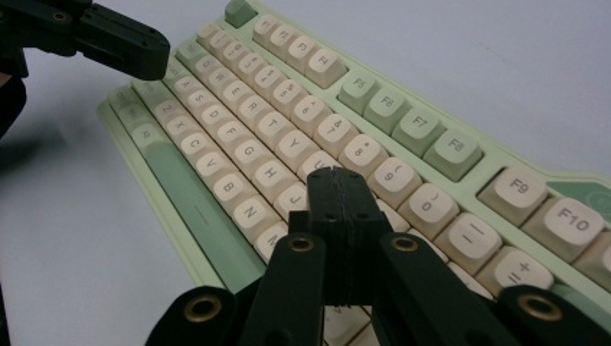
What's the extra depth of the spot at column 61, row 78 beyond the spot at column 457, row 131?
151 millimeters.
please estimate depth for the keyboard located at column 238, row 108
183 millimeters.
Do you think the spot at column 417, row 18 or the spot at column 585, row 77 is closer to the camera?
The spot at column 585, row 77.
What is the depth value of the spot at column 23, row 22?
142 millimeters.
